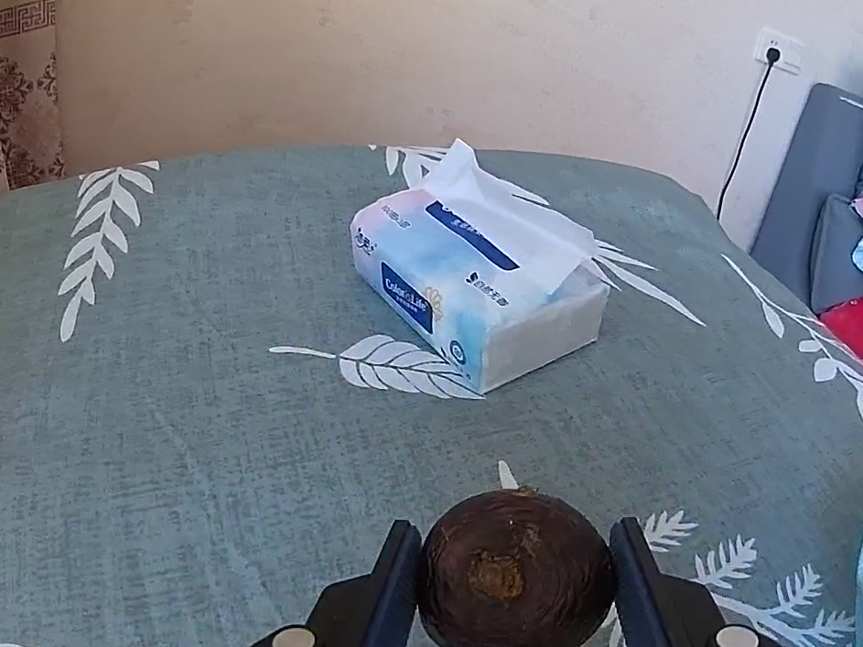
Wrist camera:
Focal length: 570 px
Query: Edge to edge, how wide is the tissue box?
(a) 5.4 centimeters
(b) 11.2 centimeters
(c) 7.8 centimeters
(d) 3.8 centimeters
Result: (c)
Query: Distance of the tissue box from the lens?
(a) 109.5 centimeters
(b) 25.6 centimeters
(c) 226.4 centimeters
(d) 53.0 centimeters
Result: (b)
